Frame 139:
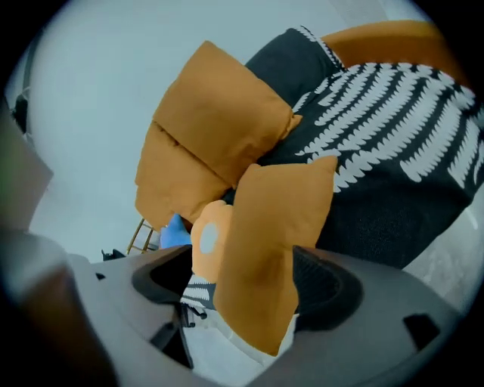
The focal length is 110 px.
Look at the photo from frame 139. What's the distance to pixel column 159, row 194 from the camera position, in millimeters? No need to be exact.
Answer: 530 mm.
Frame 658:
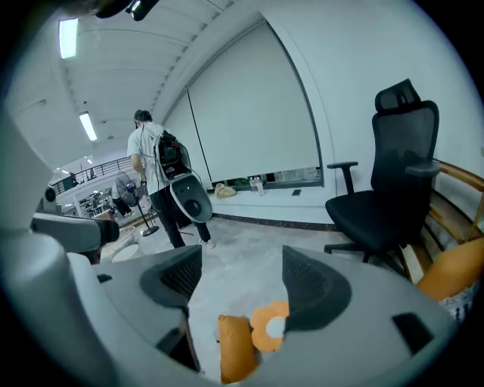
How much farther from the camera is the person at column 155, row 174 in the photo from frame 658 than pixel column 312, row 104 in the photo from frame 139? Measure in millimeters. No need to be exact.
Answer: 521 mm.
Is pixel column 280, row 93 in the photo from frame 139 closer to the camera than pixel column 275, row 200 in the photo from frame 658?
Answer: Yes.
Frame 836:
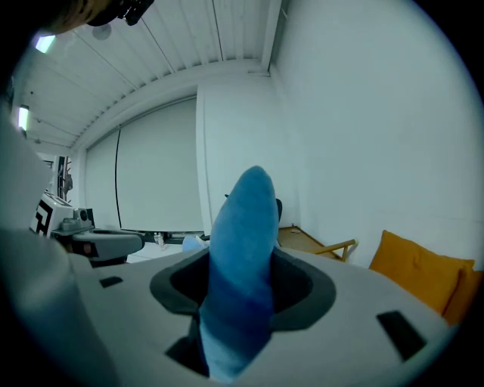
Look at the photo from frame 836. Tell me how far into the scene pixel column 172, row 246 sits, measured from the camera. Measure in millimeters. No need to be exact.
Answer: 1377 mm.
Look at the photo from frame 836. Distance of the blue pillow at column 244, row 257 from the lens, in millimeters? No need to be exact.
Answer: 83 mm.
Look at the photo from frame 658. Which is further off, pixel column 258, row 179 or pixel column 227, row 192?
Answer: Pixel column 227, row 192.
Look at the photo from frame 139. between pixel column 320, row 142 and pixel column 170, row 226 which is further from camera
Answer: Pixel column 170, row 226.
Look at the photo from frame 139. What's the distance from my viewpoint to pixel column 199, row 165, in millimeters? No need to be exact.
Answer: 458 mm.
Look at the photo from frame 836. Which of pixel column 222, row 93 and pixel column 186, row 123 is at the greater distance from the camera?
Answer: Pixel column 186, row 123.
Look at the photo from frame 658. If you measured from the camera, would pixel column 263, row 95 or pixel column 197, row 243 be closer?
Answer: Pixel column 263, row 95.
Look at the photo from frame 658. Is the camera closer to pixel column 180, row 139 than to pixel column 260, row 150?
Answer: No.
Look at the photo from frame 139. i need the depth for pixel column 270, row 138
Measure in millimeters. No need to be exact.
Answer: 346 mm.
